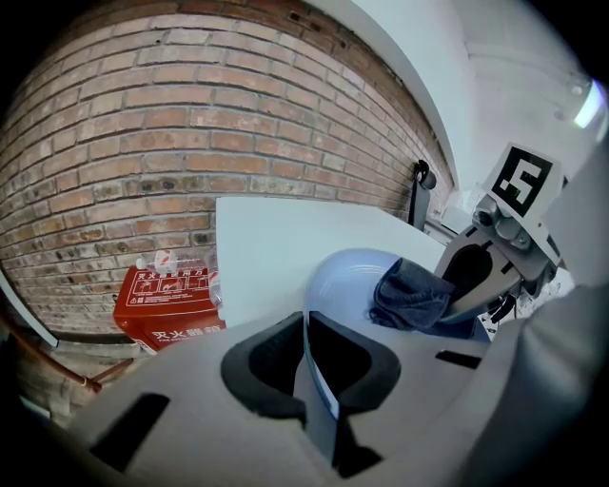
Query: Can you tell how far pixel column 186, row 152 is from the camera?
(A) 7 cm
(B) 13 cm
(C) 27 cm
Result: C
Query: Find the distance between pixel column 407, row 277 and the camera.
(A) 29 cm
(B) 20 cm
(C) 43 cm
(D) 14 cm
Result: D
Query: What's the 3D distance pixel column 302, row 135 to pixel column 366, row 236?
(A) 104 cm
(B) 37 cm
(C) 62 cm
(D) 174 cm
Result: B
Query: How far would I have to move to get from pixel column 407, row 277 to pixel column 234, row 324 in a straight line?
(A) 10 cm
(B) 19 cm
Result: B
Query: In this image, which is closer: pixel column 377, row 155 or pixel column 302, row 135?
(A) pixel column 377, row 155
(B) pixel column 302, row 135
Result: B
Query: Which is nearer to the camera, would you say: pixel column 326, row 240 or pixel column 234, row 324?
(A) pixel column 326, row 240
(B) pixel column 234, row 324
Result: B
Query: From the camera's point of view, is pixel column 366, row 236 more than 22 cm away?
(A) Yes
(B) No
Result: A
